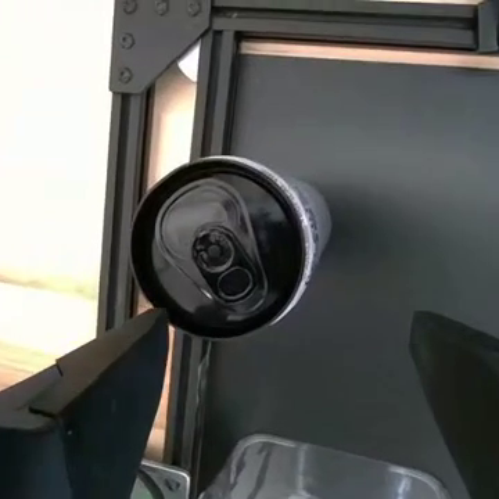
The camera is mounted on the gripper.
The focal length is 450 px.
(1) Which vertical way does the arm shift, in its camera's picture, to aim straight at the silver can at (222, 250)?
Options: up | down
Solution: up
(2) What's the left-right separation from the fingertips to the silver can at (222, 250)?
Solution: left 1.8 centimetres
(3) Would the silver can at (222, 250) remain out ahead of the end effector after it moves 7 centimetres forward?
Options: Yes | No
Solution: No
